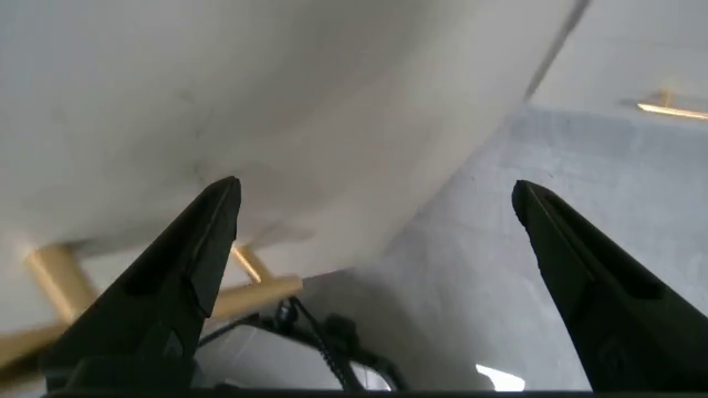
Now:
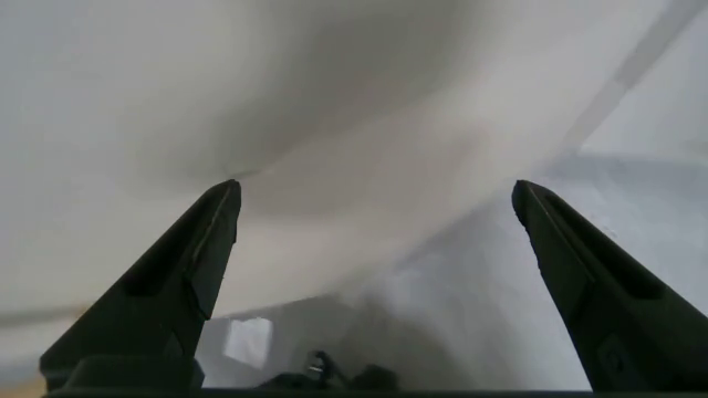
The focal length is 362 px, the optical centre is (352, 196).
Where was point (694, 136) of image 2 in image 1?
[617, 92]
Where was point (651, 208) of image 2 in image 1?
[585, 162]
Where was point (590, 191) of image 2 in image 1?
[538, 146]
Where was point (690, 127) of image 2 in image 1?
[614, 83]
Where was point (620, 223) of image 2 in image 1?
[559, 174]
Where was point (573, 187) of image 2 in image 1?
[525, 142]
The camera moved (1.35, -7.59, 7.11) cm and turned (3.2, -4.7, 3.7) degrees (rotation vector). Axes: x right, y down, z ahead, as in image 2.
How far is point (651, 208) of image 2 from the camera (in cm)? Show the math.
In image 1: (585, 162)
Lens distortion: small
With the camera's turn undone = (585, 162) rotated by (-3.2, 4.7, -3.7) degrees = (626, 164)
Parallax in y = 164 - 208 = -44 px
Pixels from centre = 164 - 196 = -32 px
Depth = (focal length · move down - pixels from centre · move ahead) / parallax = (362 · (-7.59) - (-32) · 7.11) / (-44) = (-2747.58 - (-227.52)) / (-44) = -2520.06 / (-44) = 57.3 cm
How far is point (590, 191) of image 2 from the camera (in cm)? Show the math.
In image 1: (538, 146)
Lens distortion: small
With the camera's turn undone = (538, 146) rotated by (-3.2, 4.7, -3.7) degrees = (573, 151)
Parallax in y = 151 - 191 = -40 px
Pixels from centre = 151 - 196 = -45 px
Depth = (focal length · move down - pixels from centre · move ahead) / parallax = (362 · (-7.59) - (-45) · 7.11) / (-40) = (-2747.58 - (-319.95)) / (-40) = -2427.63 / (-40) = 60.7 cm
